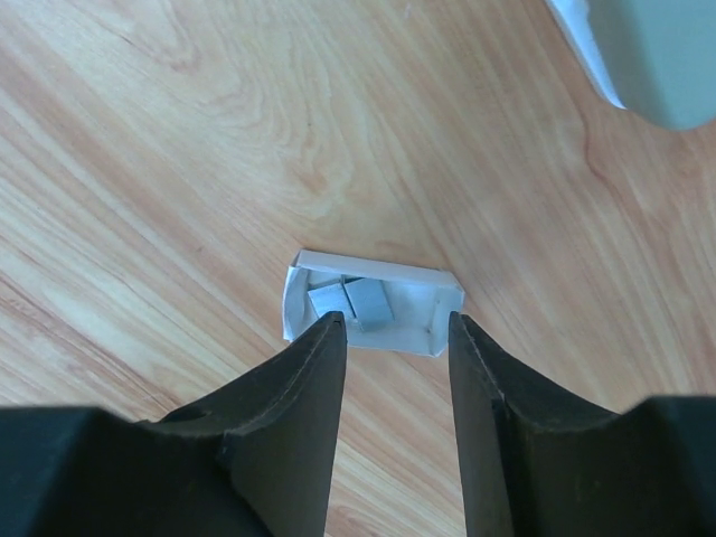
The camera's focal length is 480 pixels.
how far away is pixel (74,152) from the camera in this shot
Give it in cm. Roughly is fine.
That's 15 cm.
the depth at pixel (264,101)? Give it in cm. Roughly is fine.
It's roughly 14 cm from the lens.
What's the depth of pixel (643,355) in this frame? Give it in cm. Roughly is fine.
I'd estimate 19 cm.
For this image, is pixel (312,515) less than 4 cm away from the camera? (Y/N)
N
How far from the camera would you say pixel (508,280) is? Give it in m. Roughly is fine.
About 0.17 m.
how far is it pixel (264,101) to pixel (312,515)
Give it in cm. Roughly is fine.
Roughly 11 cm.
